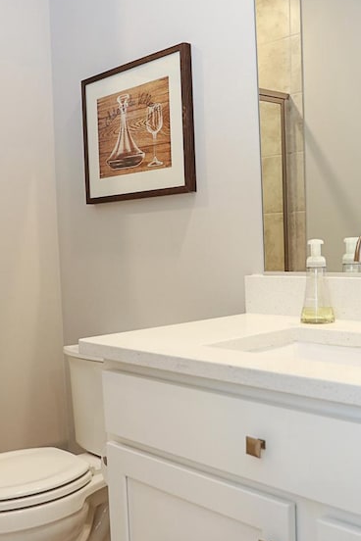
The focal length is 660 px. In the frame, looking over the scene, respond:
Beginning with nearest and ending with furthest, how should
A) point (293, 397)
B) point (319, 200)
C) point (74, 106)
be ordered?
1. point (293, 397)
2. point (319, 200)
3. point (74, 106)

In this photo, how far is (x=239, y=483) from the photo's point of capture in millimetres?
1070

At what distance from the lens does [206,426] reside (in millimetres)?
1100

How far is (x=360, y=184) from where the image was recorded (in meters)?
1.47

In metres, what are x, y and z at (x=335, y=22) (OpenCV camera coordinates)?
(0.35, -0.57, 1.51)

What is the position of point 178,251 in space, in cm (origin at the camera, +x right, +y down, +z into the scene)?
(-1, -6, 197)

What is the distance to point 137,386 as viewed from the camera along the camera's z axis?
1.22m

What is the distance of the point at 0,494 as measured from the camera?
5.16 ft

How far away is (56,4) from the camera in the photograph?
2418mm

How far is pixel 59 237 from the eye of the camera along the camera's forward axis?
2482 millimetres

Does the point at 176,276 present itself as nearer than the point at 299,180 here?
No

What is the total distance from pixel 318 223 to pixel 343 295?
0.18 meters

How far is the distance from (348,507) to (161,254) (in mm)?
1222

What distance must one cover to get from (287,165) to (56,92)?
1170 mm

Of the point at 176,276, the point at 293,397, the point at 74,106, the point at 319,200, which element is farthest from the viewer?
the point at 74,106

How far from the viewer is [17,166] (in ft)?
7.83

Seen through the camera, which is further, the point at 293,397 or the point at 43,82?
the point at 43,82

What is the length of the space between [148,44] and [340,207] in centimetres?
88

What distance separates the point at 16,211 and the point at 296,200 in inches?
46.0

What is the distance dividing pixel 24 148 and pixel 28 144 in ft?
0.09

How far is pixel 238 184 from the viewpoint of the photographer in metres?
1.77

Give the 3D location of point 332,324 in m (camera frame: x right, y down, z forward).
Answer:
(0.33, 0.12, 1.44)

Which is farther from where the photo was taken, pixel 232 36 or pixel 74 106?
pixel 74 106
